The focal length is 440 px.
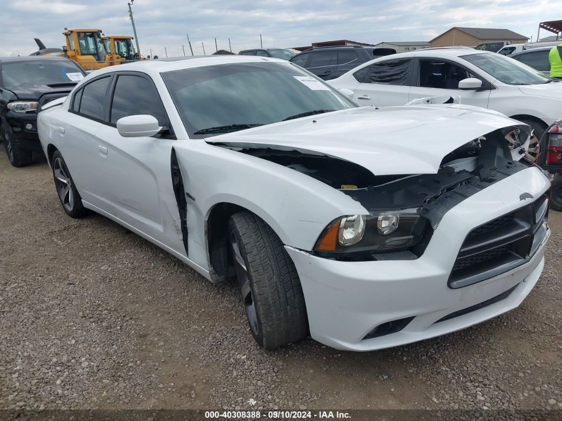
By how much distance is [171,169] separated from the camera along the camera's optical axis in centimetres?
272

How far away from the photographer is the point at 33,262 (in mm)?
3779

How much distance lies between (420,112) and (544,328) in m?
1.45

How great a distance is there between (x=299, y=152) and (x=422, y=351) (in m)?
1.25

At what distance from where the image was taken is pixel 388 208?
194 cm

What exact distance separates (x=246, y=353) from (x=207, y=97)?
66.2 inches

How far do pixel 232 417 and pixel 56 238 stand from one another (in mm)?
3080

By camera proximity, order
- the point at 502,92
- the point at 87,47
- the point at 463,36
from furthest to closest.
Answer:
1. the point at 463,36
2. the point at 87,47
3. the point at 502,92

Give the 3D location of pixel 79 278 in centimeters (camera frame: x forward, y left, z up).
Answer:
(344, 158, -53)

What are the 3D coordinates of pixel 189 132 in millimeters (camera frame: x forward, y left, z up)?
(2775, 578, 496)

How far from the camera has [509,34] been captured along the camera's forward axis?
63344mm

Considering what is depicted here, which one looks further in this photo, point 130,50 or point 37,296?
point 130,50

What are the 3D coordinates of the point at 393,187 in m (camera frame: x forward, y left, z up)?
(2.08, -0.54, 0.11)

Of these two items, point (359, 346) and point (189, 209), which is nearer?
point (359, 346)

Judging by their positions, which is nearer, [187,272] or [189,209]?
[189,209]

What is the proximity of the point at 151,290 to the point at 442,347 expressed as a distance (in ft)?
6.60

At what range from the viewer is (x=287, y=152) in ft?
7.19

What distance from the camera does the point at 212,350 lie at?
249 cm

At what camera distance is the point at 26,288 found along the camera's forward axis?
3.33 metres

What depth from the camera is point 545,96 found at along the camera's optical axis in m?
5.11

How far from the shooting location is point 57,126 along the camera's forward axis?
430 centimetres

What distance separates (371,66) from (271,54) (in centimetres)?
858

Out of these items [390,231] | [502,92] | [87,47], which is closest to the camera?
[390,231]
